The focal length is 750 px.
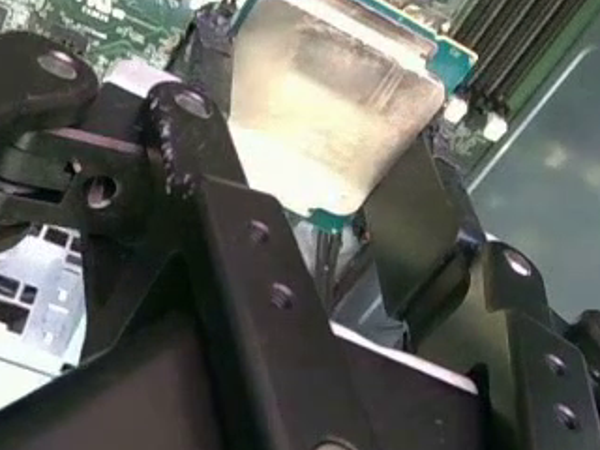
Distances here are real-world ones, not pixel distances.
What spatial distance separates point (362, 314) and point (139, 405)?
0.339 m

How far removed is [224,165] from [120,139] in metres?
0.017

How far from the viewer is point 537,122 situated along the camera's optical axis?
1.045 ft

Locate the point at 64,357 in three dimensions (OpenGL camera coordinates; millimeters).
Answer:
(-97, -54, -309)

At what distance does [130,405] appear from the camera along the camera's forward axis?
6.7cm

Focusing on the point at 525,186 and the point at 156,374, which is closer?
the point at 156,374

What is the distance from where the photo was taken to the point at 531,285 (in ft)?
0.391

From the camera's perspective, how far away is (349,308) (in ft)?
1.364

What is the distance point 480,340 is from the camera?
0.105 meters

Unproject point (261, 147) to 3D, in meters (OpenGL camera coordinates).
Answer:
(-0.008, 0.016, -0.150)

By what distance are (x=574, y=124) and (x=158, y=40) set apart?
0.562 ft

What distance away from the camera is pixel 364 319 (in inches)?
15.73

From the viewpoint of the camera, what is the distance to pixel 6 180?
0.098 meters

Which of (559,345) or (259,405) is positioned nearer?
(259,405)

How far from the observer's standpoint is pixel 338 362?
0.076 metres

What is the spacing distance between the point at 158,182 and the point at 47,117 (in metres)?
0.017

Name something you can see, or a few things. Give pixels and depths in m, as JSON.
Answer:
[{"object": "cpu", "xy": [334, 85], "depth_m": 0.142}]

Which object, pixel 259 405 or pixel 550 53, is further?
pixel 550 53
